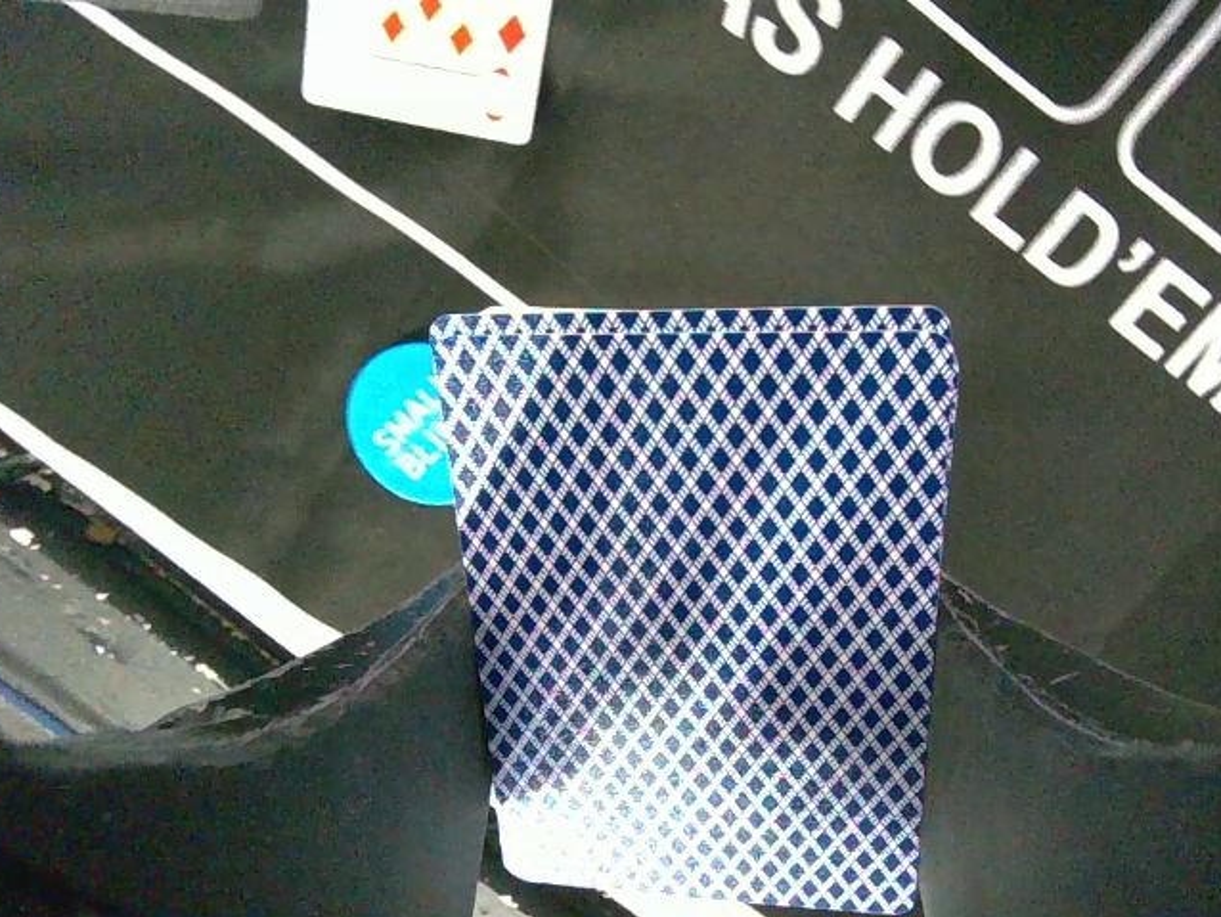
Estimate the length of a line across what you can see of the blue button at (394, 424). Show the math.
Actual size ≈ 4.6 cm
Opposite edges: (385, 351), (405, 499)
Size in the image = √((405 - 385)² + (499 - 351)²) = 149 px
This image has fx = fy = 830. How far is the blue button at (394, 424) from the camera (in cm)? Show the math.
Distance from the camera = focal length · actual size / size in the image = 830 · 4.6 / 149 = 25.6 cm
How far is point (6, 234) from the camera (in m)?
0.250
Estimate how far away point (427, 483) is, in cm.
25.3
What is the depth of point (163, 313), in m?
0.252
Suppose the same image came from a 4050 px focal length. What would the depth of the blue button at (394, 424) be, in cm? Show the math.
Distance from the camera = focal length · actual size / size in the image = 4050 · 4.6 / 149 = 125.0 cm
